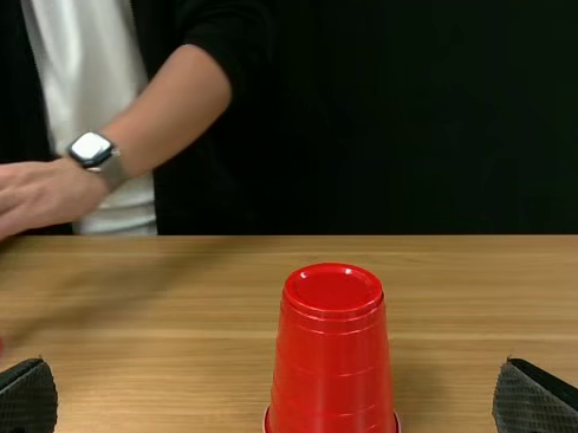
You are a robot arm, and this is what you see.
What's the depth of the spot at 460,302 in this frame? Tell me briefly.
About 48 cm.

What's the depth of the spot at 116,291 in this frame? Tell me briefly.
About 51 cm.

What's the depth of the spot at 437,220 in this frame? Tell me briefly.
About 81 cm.

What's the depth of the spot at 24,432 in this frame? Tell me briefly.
About 8 cm.

